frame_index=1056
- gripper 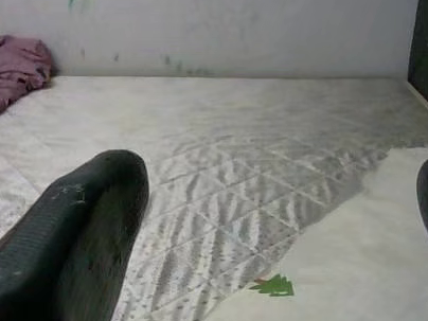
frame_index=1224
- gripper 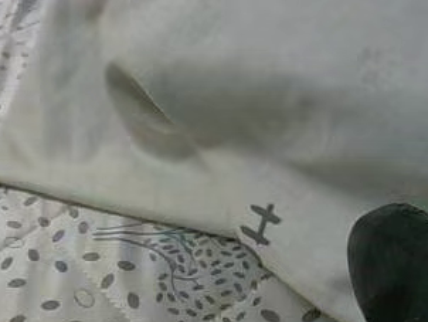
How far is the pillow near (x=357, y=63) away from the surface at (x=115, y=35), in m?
0.120 metres

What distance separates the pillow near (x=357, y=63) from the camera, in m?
0.212 metres

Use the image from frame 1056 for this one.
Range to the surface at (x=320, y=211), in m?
0.776 metres

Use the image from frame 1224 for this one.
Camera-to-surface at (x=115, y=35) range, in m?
0.277 metres

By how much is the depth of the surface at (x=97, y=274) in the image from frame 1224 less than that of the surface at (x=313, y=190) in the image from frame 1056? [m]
0.567 metres

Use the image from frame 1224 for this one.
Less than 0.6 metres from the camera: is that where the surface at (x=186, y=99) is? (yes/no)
yes

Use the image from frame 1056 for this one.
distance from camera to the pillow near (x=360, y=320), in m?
0.382 metres

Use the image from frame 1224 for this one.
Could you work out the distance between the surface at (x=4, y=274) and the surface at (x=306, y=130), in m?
0.158 metres

